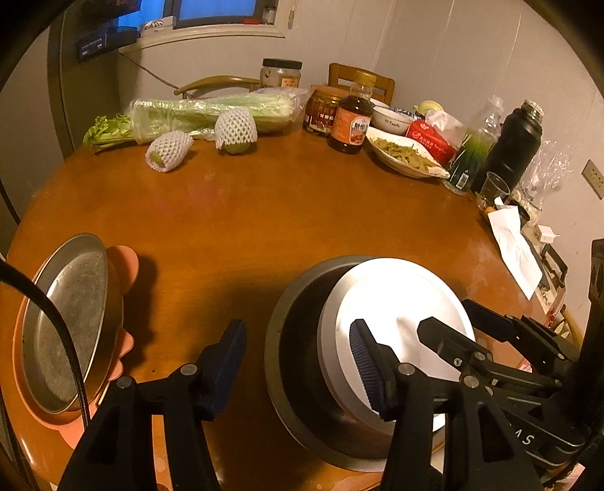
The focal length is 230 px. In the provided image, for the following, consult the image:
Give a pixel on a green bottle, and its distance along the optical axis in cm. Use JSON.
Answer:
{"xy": [473, 151], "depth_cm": 30.3}

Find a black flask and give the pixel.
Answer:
[512, 147]

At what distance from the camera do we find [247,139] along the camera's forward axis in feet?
0.91

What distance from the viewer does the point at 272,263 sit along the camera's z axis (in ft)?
0.67

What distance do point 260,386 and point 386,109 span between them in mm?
686

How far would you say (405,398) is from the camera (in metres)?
0.06

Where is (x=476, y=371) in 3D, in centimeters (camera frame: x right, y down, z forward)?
(8.9, 5.5, 8.2)

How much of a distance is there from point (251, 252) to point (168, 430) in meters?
0.17

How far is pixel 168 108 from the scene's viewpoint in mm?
253

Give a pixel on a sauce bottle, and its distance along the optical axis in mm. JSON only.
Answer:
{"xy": [348, 125], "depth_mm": 322}

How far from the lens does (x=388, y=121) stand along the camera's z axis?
444 mm

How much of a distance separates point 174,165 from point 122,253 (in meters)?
0.17

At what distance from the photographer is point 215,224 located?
21.9cm

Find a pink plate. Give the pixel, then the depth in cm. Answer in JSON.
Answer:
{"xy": [127, 264], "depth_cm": 13.4}

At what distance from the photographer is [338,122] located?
33.1cm

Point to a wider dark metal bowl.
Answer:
[294, 362]

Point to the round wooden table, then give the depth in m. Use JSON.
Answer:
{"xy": [264, 211], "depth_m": 0.241}

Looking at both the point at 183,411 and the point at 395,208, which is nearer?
the point at 183,411

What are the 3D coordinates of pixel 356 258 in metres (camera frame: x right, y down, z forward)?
(0.041, -0.004, 0.163)

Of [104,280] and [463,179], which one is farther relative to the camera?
[463,179]

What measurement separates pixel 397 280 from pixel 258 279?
109 millimetres

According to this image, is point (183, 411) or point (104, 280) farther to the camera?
point (104, 280)

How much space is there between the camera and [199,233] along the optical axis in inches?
8.22
